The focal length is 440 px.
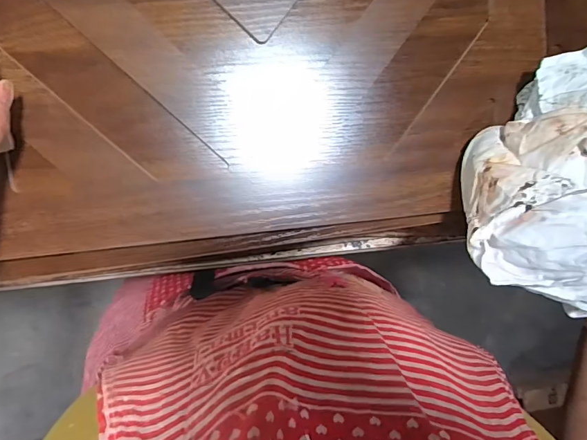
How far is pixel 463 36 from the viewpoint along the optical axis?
322mm

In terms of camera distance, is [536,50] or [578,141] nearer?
[578,141]

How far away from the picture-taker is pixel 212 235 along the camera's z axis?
1.034ft

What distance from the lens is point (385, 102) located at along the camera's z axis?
0.319 meters

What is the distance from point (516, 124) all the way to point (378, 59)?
10.9cm

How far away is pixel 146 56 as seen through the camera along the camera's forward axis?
30.0 cm

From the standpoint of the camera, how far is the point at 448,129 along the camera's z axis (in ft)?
1.077

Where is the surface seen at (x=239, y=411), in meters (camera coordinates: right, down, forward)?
(-0.022, 0.078, 0.178)

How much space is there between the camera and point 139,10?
0.978 feet

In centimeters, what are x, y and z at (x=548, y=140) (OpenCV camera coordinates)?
(16.7, -5.2, 27.8)

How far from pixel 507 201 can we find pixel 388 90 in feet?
0.390

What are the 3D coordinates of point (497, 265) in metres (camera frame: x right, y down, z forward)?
(0.149, 0.033, 0.312)

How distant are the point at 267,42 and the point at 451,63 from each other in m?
0.139

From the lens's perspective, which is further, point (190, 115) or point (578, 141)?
point (190, 115)

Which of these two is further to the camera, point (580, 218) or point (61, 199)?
point (61, 199)

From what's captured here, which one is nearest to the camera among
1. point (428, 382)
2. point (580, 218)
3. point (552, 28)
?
point (428, 382)

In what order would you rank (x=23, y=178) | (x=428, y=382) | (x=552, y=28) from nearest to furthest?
(x=428, y=382) < (x=23, y=178) < (x=552, y=28)

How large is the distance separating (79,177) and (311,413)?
219mm

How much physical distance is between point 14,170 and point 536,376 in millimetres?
1330

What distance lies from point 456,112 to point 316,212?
0.436ft

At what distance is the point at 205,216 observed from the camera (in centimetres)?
31.2

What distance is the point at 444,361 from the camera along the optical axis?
237 mm

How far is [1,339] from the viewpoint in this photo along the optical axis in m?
1.285
